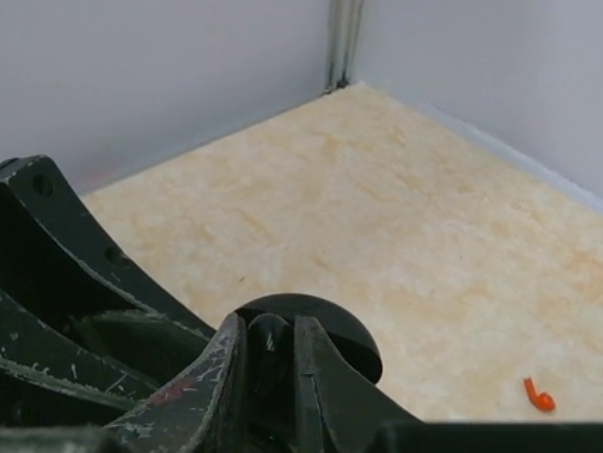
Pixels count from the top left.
### Find the distance between the black earbud at (269, 331) and the camera. No need to be exact. Answer in a sentence.
The black earbud at (269, 331) appears at a camera distance of 5 inches.

### Depth-wise, which is further back, point (34, 289) or the red earbud at (536, 398)? Answer in a sentence.
In terms of distance to the camera, between point (34, 289) and the red earbud at (536, 398) the larger belongs to the red earbud at (536, 398).

### So how far away from us is point (325, 211) in this picture? No need to be exact. Answer in a sentence.
The distance between the camera and point (325, 211) comes out to 24 inches.

### In this image, which is closer: point (435, 130) or point (373, 388)? Answer in a sentence.
Looking at point (435, 130) and point (373, 388), the camera sits closer to point (373, 388).

